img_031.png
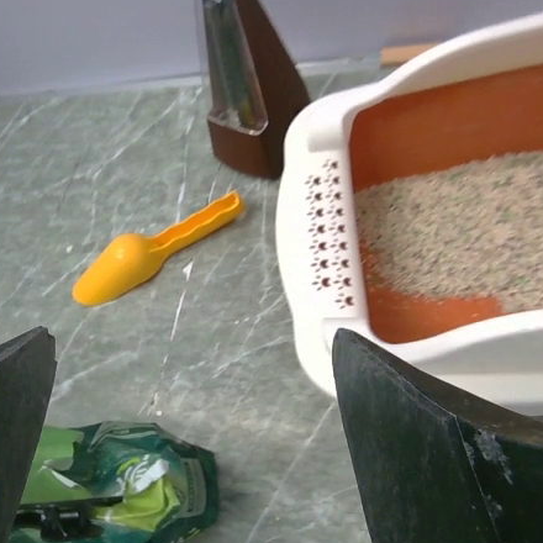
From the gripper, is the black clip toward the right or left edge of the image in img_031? left
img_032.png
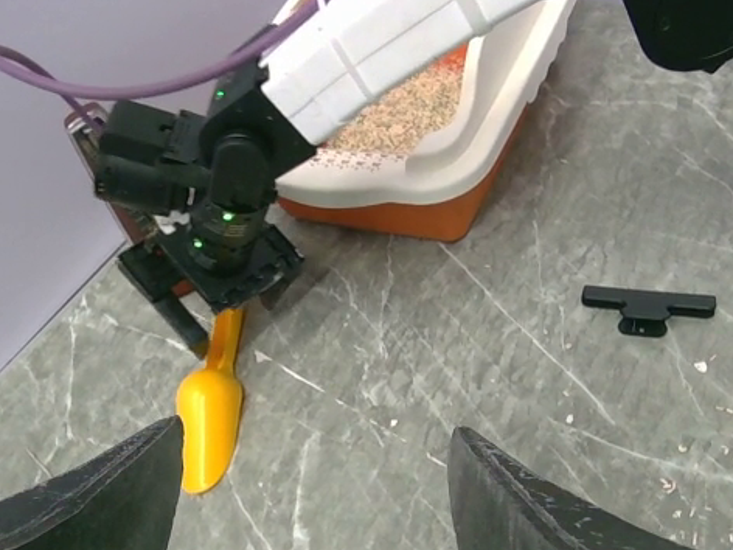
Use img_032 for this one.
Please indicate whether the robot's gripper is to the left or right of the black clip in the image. left
